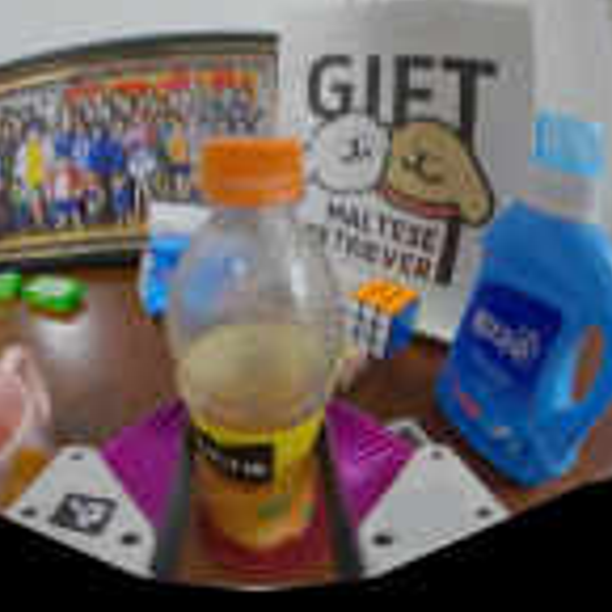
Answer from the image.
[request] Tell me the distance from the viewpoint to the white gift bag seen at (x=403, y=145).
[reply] 32.7 cm
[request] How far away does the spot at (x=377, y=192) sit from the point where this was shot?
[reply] 36.4 cm
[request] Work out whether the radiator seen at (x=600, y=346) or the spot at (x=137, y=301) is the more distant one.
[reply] No radiator in view
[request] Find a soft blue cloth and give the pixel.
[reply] No soft blue cloth in this image
